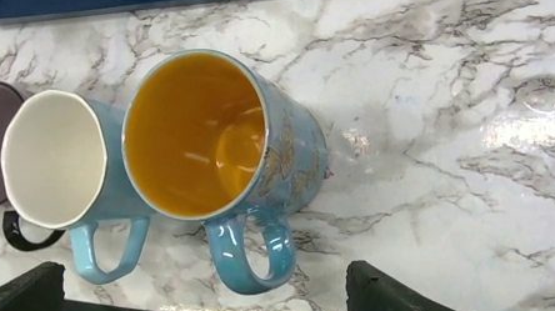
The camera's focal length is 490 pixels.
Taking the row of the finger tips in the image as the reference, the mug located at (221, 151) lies above it.
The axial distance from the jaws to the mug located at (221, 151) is 6.7 in.
